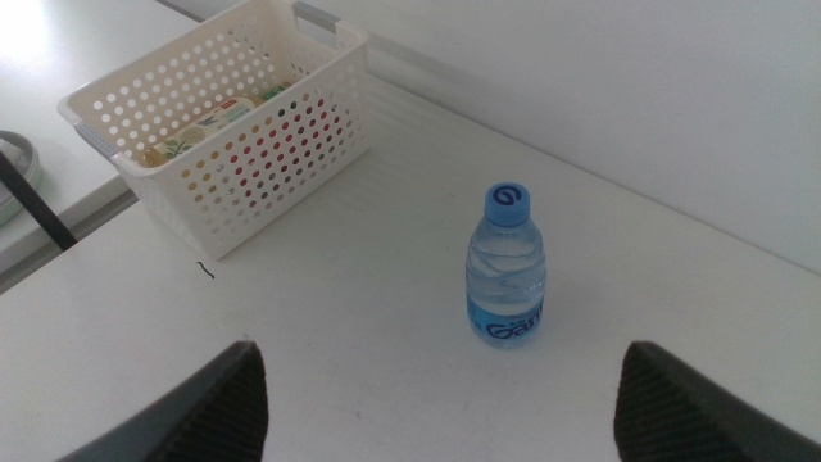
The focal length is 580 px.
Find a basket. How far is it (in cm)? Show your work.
Pixel: (218, 193)
Opposite edges: (131, 187), (350, 24)
Size in the image = √((350 - 131)² + (187 - 24)²) = 273 px
True size ≈ 27.0 cm
Distance from the camera = focal length · true size / size in the image = 580 · 27.0 / 273 = 57.4 cm
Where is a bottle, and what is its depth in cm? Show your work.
Pixel: (506, 268)
Opposite edges: (466, 265), (545, 265)
Size in the image = 545 - 466 = 79 px
True size ≈ 6.1 cm
Distance from the camera = focal length · true size / size in the image = 580 · 6.1 / 79 = 44.8 cm
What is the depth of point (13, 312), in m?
0.602
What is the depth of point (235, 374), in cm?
10.1
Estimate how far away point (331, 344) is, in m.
0.538
